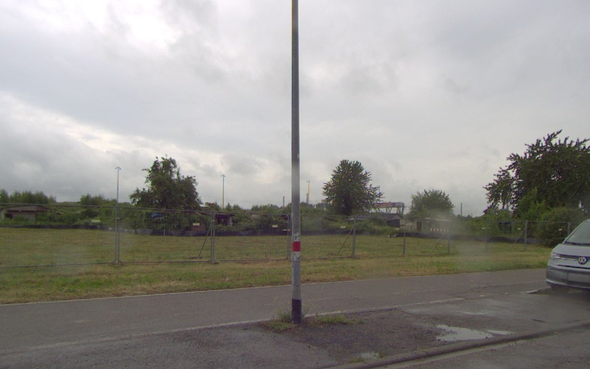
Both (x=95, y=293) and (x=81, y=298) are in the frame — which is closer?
(x=81, y=298)

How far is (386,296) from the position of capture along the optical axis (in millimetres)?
9498

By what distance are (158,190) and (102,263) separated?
3416 cm

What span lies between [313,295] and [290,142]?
11.5 ft

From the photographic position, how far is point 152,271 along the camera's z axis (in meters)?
11.7

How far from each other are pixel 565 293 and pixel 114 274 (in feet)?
35.8

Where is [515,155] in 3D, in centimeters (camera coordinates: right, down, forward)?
(2720, -335, 5800)

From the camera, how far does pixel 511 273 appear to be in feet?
46.6

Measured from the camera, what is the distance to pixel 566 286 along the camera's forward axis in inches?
418

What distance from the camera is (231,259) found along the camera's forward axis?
16799mm

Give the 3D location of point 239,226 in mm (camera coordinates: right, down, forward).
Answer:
(-6242, 4420, 48864)

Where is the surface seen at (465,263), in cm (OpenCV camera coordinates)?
(583, 263, 1563)

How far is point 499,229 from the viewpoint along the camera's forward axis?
44026 mm

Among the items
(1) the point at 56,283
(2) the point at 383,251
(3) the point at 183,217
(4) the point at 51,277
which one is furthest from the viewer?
(3) the point at 183,217

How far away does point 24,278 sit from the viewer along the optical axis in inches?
390

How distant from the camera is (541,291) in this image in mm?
11066

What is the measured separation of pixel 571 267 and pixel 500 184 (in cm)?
5107

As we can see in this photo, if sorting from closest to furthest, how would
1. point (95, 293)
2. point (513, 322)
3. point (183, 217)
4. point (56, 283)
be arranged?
point (513, 322) → point (95, 293) → point (56, 283) → point (183, 217)

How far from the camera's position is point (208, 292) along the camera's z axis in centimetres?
897

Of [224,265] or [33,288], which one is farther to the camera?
[224,265]

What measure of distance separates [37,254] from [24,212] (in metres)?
56.0

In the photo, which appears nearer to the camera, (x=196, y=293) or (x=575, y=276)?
(x=196, y=293)

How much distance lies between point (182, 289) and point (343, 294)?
11.4 feet
